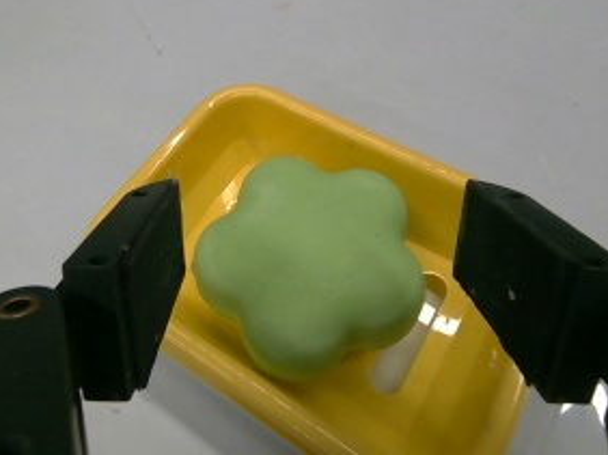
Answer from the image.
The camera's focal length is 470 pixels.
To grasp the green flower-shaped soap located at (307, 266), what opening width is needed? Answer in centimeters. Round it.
6 centimeters
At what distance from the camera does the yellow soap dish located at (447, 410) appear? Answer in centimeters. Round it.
13 centimeters
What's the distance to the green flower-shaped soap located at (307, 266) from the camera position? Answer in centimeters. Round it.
12 centimeters
